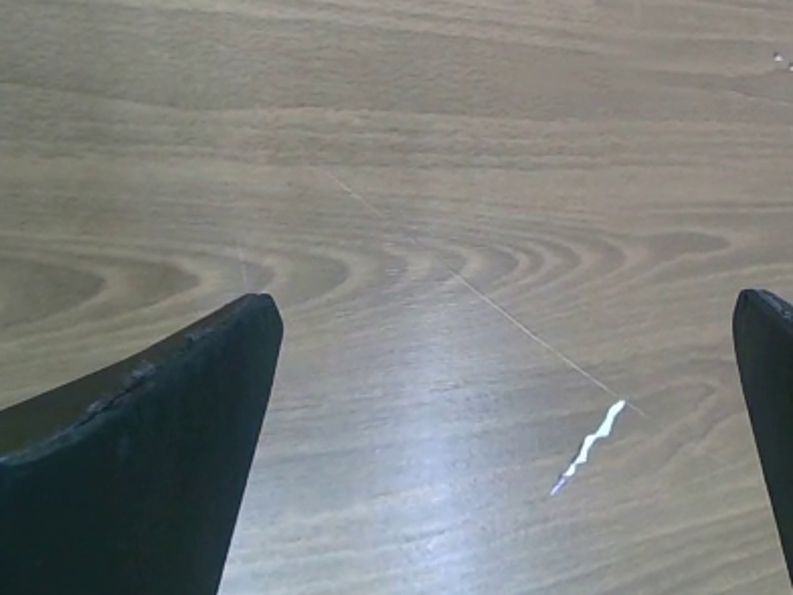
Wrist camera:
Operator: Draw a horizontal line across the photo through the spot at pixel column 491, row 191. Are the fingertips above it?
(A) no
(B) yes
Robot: (A) no
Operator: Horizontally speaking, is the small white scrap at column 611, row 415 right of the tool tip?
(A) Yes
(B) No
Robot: (A) Yes
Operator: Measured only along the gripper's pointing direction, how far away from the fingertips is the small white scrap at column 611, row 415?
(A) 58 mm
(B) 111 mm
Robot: (A) 58 mm
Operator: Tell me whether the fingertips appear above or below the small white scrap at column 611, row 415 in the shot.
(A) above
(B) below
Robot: (A) above
